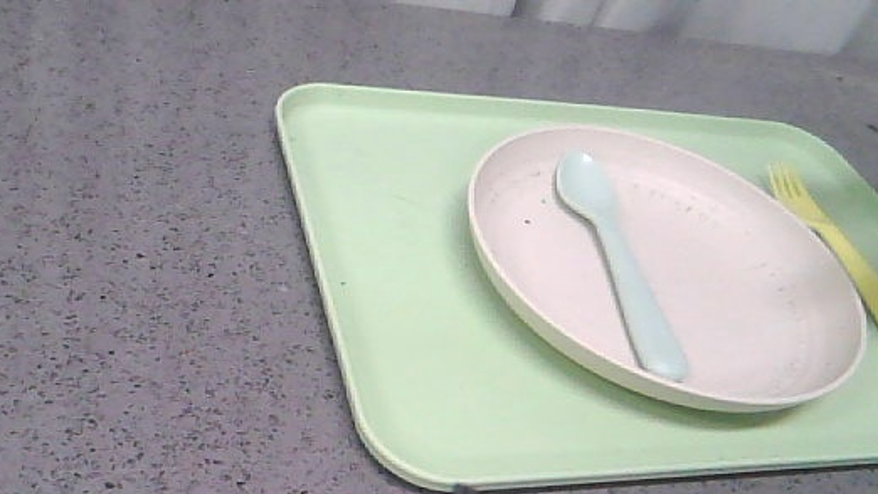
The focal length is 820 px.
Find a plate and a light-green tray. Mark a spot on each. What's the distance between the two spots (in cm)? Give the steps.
Plate: at (764, 311), depth: about 41.8 cm
Light-green tray: at (461, 395), depth: about 34.4 cm
Difference in the image plane: about 16.7 cm
Depth difference = 41.8 - 34.4 = 7.4 cm
Total distance = sqrt(difference in the image plane^2 + depth difference^2) = sqrt(16.7^2 + 7.4^2) = 18.3 cm
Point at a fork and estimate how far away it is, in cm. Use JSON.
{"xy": [786, 183], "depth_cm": 52.3}
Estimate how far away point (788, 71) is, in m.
0.655
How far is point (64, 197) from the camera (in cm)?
37.5
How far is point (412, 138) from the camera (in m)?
0.467
